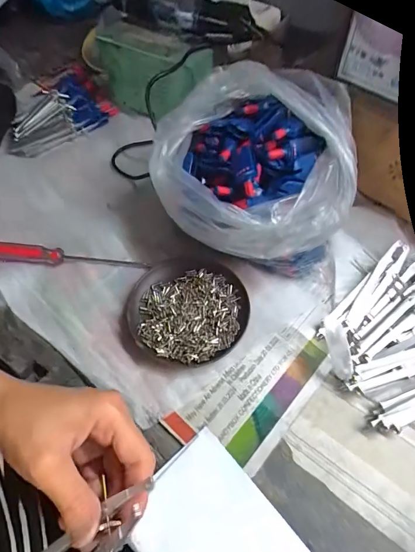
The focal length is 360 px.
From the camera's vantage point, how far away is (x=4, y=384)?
23.2 cm

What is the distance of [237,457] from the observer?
300 millimetres

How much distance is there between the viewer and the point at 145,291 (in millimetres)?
373

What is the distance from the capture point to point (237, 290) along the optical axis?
37.1 centimetres

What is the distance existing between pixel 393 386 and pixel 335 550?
0.14 metres

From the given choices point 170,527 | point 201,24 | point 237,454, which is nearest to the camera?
point 170,527

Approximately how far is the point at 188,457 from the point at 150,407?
5.3cm

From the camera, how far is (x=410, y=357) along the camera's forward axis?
321 millimetres

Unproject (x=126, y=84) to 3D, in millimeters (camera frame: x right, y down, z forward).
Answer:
(-120, -284, 533)

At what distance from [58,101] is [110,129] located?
0.09m

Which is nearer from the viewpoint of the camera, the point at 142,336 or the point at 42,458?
the point at 42,458

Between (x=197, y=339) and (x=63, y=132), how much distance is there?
0.37 meters

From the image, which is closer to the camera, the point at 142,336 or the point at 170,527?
the point at 170,527

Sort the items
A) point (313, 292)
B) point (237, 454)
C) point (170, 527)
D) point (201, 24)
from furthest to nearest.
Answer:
point (201, 24) → point (313, 292) → point (237, 454) → point (170, 527)

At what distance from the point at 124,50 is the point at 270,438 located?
0.50 metres

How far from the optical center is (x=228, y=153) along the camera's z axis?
0.36m

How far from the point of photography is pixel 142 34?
1.599ft

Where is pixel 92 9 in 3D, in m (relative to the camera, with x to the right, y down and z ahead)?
(-0.217, -0.505, 0.679)

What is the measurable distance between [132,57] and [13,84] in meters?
0.27

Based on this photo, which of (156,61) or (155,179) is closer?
(155,179)

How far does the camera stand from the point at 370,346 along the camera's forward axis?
13.12 inches

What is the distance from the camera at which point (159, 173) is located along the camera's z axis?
0.37 m

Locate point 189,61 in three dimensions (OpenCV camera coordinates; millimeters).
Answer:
(-23, -281, 470)
